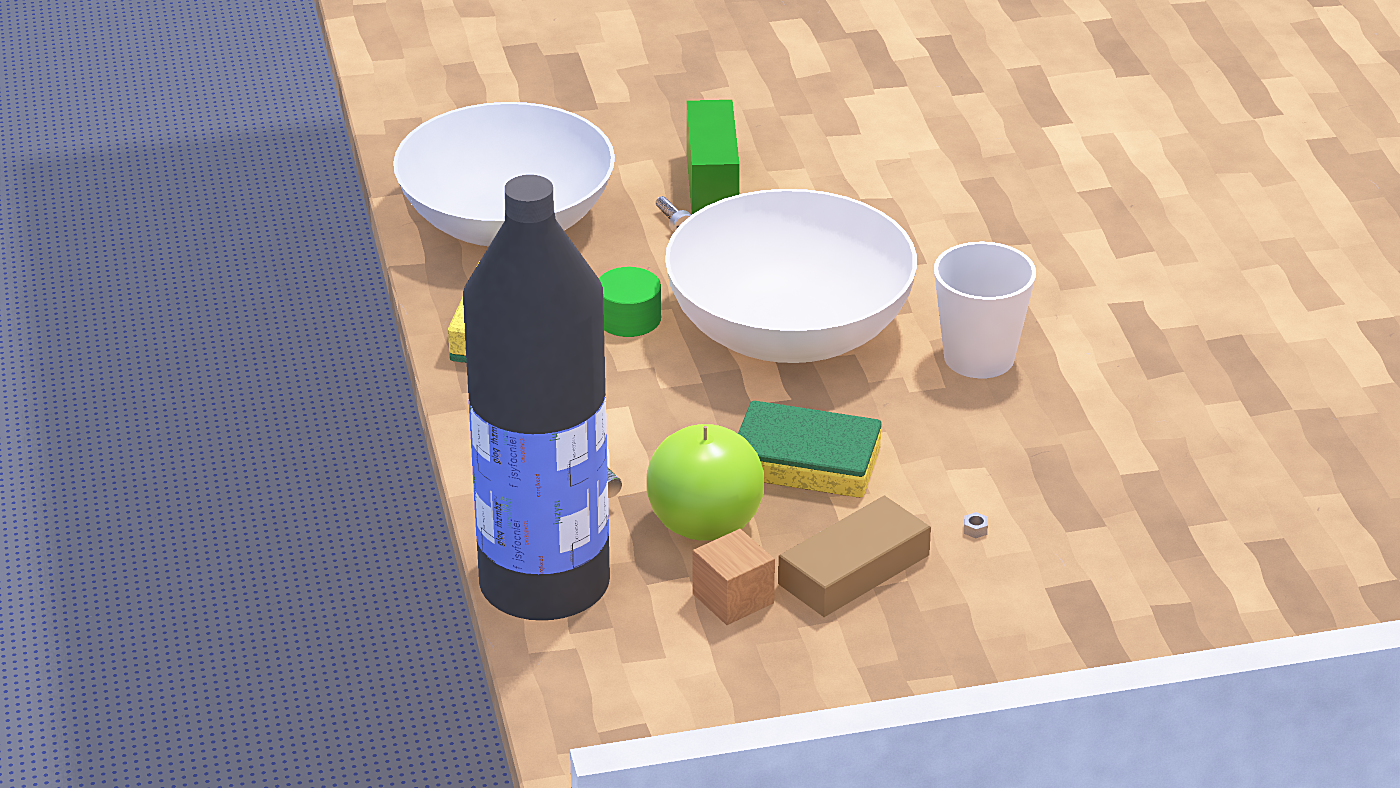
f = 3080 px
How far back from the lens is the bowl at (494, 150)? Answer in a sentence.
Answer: Relative to the camera, the bowl at (494, 150) sits at a depth of 8.1ft.
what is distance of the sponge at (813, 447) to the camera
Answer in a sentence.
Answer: In camera coordinates, the sponge at (813, 447) has a depth of 7.0ft.
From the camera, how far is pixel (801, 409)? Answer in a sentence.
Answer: Pixel (801, 409) is at a depth of 7.1ft.
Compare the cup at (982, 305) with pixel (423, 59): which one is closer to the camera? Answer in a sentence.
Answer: Of the cup at (982, 305) and pixel (423, 59), the camera is closer to the cup at (982, 305).
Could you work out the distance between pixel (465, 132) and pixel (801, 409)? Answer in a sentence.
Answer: Pixel (801, 409) lies at a distance from pixel (465, 132) of about 1.4ft.
